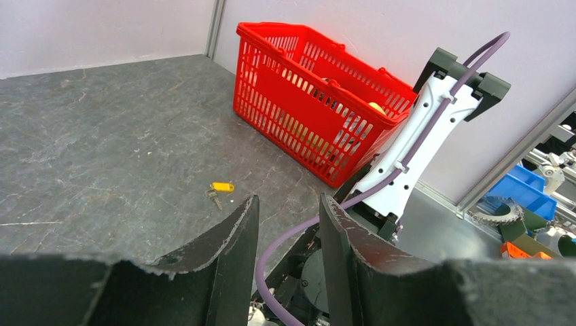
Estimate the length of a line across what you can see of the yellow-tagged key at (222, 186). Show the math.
True span ≈ 4.7 cm
Opposite edges: (210, 185), (233, 188)
Span in pixels = √((233 - 210)² + (188 - 185)²) = 23 px
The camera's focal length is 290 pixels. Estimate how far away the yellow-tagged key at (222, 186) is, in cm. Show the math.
Depth = focal length · true span / span in pixels = 290 · 4.7 / 23 = 59.3 cm
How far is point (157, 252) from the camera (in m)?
0.460
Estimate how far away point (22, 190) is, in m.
0.458
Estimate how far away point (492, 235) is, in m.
0.841
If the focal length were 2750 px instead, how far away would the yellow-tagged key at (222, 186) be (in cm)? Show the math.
Depth = focal length · true span / span in pixels = 2750 · 4.7 / 23 = 562.0 cm
